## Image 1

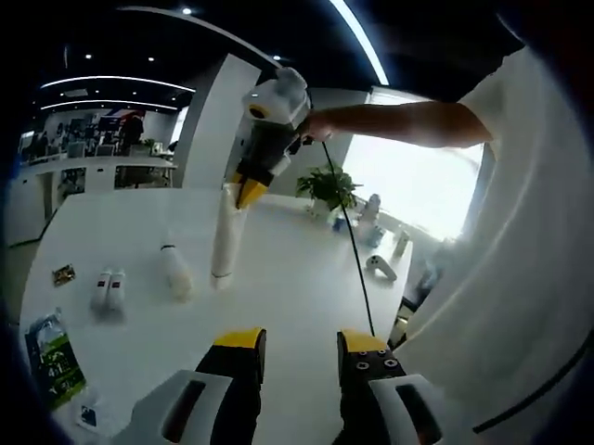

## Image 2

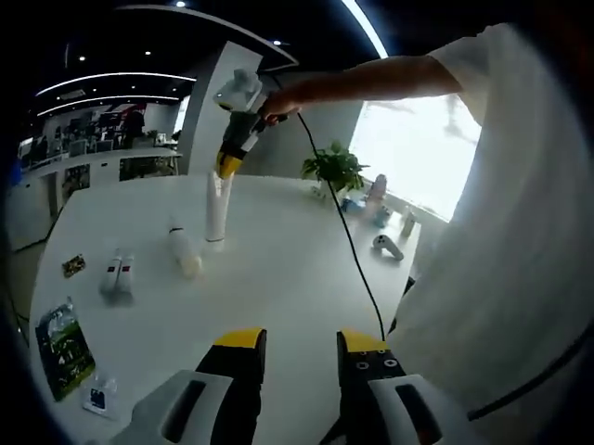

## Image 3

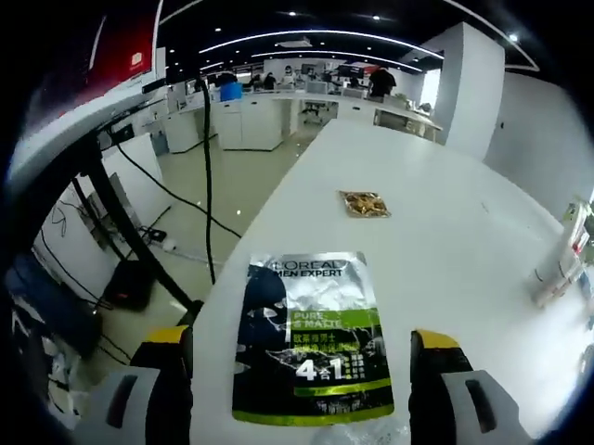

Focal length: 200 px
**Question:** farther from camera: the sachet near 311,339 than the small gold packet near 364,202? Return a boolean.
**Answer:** False

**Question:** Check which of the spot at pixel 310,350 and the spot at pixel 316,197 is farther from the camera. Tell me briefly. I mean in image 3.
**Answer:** My answer is the spot at pixel 316,197.

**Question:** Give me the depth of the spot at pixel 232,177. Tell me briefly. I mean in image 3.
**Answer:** It's 1.849 meters away.

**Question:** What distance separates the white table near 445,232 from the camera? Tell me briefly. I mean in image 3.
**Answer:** Its depth is about 0.242 meters.

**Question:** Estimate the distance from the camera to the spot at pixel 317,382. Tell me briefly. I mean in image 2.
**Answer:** That's 0.208 meters.

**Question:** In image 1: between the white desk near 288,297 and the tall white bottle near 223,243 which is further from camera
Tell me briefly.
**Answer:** The white desk is the farther one.

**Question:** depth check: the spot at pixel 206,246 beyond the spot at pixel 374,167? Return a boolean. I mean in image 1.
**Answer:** False

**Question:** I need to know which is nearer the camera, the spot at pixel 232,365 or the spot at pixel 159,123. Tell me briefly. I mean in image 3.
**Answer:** The spot at pixel 232,365, by the look of it.

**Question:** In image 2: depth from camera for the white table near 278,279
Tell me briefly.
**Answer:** Estimated at 0.385 meters.

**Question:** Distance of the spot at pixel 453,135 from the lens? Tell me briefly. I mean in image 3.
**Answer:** Depth: 1.598 meters.

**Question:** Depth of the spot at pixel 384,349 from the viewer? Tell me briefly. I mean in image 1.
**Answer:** Approximately 0.079 meters.

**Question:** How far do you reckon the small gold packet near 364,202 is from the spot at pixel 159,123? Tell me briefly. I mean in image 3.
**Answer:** Just about 3.898 meters.

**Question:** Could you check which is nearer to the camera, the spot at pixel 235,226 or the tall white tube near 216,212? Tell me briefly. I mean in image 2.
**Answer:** That would be the tall white tube near 216,212.

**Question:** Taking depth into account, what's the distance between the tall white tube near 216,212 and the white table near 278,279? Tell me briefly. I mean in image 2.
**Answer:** I get 0.181 meters.

